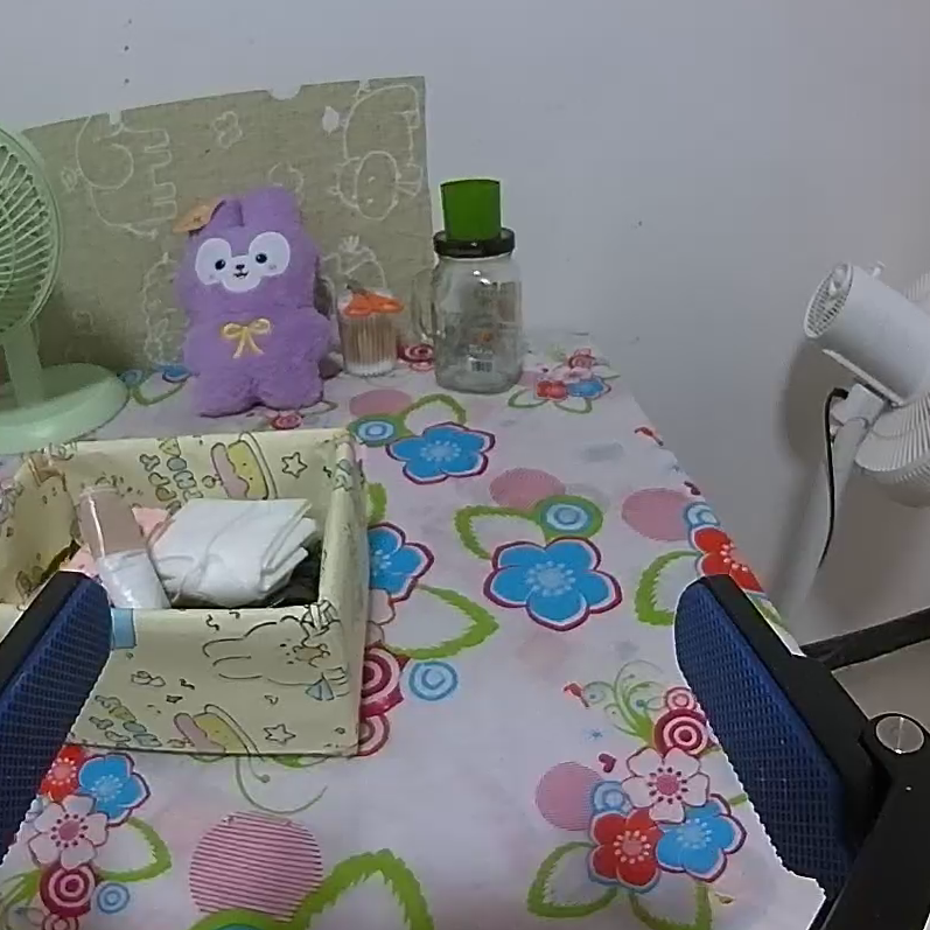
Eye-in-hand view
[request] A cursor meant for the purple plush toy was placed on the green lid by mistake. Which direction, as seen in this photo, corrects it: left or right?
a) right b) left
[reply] b
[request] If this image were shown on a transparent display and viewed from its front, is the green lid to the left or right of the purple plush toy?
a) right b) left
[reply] a
